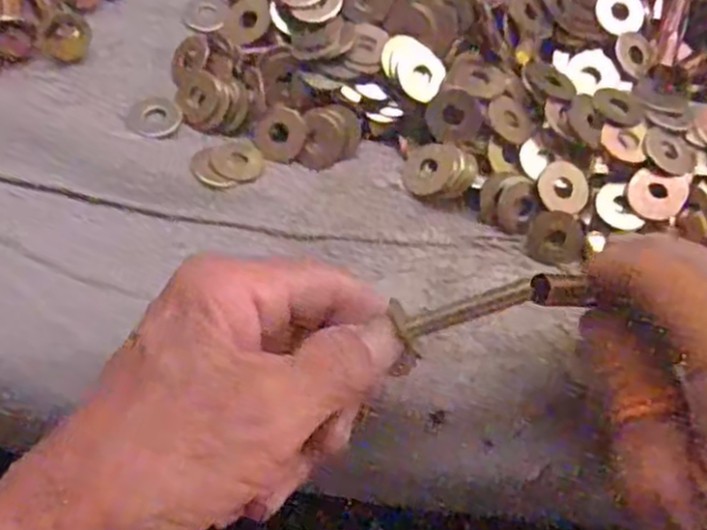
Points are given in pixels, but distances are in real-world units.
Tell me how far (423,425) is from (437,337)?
0.105 feet

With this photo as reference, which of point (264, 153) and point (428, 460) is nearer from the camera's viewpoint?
point (428, 460)

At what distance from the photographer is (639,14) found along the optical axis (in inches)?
12.42

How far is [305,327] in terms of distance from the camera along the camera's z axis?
223mm

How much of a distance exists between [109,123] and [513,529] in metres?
0.22

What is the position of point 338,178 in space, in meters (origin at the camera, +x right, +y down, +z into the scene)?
(-0.006, -0.034, 0.301)

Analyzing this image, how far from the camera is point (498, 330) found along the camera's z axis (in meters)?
0.28

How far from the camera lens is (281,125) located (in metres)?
0.30

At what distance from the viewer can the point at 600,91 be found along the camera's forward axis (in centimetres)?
30.2

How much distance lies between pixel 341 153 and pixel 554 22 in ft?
0.34

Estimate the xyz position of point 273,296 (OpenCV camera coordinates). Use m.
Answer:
(-0.023, 0.009, 0.215)

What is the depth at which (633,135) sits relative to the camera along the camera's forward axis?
294 millimetres

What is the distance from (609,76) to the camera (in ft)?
1.01

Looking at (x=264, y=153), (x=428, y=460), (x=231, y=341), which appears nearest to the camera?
(x=231, y=341)

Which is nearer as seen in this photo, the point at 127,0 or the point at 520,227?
the point at 520,227

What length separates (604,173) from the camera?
0.969 ft

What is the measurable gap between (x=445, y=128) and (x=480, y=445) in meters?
0.12

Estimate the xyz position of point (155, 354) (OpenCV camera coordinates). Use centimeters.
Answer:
(-5.1, 2.3, 19.8)

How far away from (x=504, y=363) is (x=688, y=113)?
130 millimetres

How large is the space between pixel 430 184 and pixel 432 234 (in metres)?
0.02

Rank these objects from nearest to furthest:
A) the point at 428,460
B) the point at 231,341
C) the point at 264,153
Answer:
the point at 231,341 → the point at 428,460 → the point at 264,153

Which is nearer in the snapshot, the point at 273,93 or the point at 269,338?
the point at 269,338

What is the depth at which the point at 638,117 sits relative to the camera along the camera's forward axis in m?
0.30
